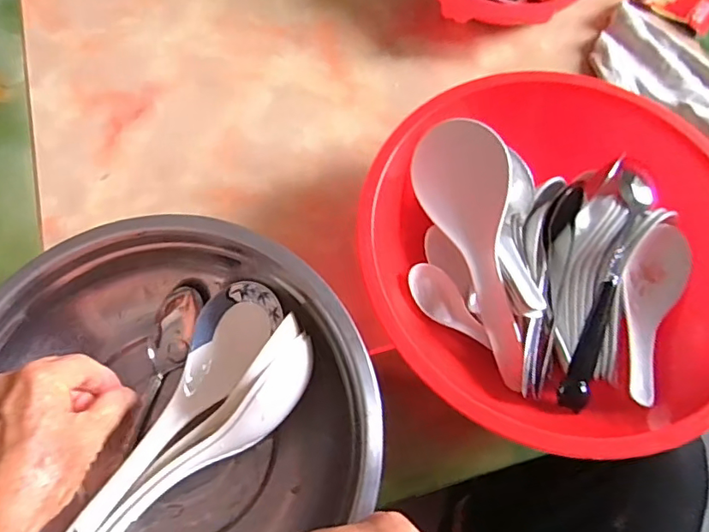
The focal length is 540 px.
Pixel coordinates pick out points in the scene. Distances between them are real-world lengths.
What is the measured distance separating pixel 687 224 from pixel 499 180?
134 mm

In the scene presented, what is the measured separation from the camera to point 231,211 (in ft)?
1.393

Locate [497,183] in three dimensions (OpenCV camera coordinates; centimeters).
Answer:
(9.5, -5.6, 36.4)

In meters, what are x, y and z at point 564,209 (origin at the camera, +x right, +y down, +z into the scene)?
(0.145, -0.040, 0.386)

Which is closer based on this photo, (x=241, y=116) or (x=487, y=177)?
(x=487, y=177)

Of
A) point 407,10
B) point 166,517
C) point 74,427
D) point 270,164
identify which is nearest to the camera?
point 74,427

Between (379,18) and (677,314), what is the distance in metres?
0.347

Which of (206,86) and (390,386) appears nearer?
(390,386)

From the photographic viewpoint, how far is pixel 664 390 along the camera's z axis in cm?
37.9

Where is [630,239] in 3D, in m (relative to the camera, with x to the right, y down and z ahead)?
(0.181, -0.019, 0.370)

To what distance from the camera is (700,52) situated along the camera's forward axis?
19.30 inches

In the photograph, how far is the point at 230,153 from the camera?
1.453 feet

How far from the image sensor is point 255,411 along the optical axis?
325 millimetres

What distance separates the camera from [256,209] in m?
0.425

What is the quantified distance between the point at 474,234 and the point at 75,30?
41.3 cm

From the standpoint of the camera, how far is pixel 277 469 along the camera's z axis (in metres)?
0.362

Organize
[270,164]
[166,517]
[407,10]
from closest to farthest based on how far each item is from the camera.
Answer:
[166,517], [270,164], [407,10]

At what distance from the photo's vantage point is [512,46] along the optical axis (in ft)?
1.599

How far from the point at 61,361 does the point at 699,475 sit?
45.8 centimetres

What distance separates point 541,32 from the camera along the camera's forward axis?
492 mm

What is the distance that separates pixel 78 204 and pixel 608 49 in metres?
0.473

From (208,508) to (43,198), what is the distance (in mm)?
275

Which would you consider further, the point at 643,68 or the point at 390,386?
the point at 643,68
